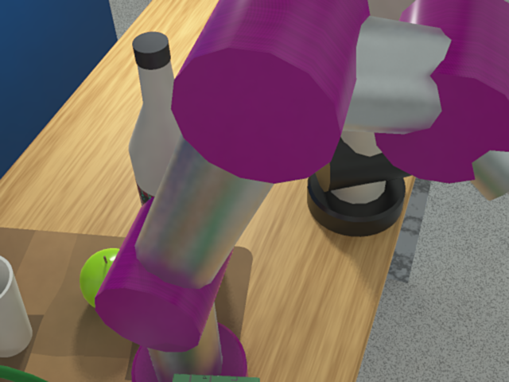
### how much deeper in the frame is point (x=214, y=1) than point (x=411, y=181)
Reply in plain English.
29.5 centimeters behind.

### Measure point (x=88, y=268) to point (x=154, y=253), straight line. Reply in plain English.
approx 25.9 centimeters

### Looking at this photo, what's the depth of point (x=233, y=351)? Reply in plain English.
Point (x=233, y=351) sits about 65.8 centimeters away.

### What distance separates point (x=88, y=268) from the camera? Reply in plain English.
Maybe 70.3 centimeters.

### Measure how far point (x=214, y=1) and point (x=233, y=351) are from each other. Reply in plain English.
The distance is about 68.3 centimeters.

### distance from camera to point (x=154, y=253)? Reply in plain English.
Point (x=154, y=253) sits about 46.9 centimeters away.

### I want to know how far point (x=411, y=181) is from point (x=420, y=181). Reply in plain English.
I'd say 63.5 centimeters.

### Is point (x=10, y=252) or point (x=420, y=181) the nearer one? Reply in plain English.
Point (x=10, y=252), by the look of it.

